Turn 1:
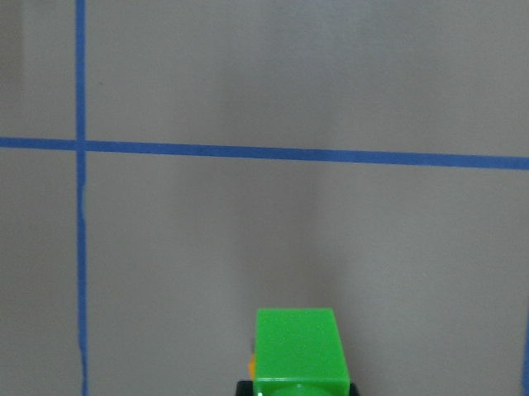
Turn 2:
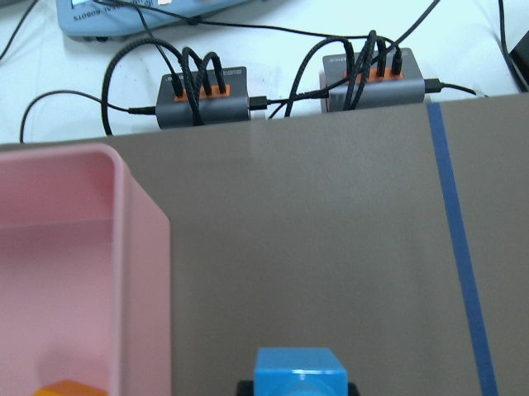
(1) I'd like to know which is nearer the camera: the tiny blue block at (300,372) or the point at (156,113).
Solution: the tiny blue block at (300,372)
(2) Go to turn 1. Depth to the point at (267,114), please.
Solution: about 330 millimeters
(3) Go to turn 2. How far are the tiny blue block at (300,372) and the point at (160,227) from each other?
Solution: about 142 millimeters
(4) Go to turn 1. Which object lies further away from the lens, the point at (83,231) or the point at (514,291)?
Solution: the point at (83,231)
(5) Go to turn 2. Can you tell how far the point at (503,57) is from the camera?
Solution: about 417 millimeters
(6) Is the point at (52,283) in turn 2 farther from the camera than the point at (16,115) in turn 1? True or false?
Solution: false
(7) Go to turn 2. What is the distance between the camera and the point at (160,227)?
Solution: about 244 millimeters
